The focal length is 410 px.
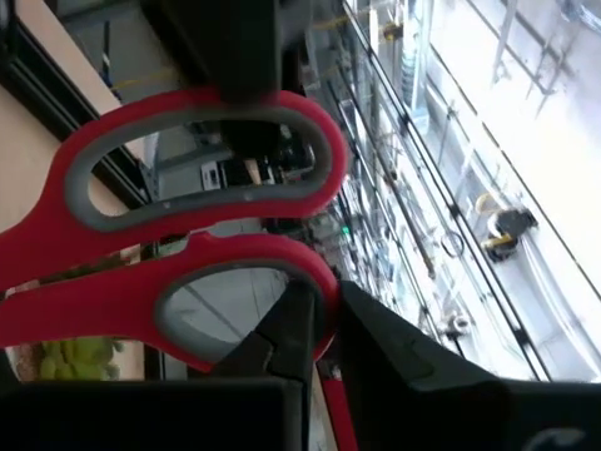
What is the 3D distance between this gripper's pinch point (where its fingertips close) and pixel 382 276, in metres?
5.15

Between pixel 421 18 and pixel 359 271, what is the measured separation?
2956mm

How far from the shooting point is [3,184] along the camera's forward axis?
32.0 centimetres

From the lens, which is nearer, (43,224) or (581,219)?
(43,224)

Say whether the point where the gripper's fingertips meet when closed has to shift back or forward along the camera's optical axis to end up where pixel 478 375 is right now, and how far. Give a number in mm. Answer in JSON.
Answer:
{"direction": "back", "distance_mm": 50}

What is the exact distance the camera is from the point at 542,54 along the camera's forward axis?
3258 millimetres

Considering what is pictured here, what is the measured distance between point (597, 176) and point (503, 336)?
63.87 inches

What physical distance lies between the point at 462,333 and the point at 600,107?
95.53 inches

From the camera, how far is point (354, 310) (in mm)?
85

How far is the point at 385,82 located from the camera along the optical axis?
4880 mm

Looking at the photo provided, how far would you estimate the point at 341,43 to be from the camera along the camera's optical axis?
17.027 feet

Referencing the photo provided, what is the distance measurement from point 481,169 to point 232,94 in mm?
4433

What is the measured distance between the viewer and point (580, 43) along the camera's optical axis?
115.78 inches

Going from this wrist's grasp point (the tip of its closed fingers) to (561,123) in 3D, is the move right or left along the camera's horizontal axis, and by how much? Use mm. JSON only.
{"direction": "right", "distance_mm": 2027}

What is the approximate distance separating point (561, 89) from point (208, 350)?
382.7 centimetres

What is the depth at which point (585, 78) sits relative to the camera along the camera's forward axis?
9.730ft

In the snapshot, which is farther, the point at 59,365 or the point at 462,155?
the point at 462,155

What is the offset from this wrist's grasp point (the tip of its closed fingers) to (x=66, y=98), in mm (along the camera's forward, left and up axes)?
(319, 261, 158)

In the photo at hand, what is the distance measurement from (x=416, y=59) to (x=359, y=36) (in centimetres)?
91.7

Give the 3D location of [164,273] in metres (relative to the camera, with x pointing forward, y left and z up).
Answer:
(0.091, 0.031, -0.011)

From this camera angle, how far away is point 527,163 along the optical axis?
142.47 inches

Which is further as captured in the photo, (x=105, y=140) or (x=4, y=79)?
(x=4, y=79)

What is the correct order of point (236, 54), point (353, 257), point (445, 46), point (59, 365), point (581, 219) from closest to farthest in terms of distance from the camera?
point (236, 54), point (59, 365), point (581, 219), point (445, 46), point (353, 257)

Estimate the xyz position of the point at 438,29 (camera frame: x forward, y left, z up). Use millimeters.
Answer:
(4330, -1454, 2069)

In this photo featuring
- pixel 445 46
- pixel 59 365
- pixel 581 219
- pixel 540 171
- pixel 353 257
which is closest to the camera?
pixel 59 365

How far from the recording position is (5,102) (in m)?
0.35

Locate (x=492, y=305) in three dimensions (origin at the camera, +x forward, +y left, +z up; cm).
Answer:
(391.8, -182.5, -76.0)
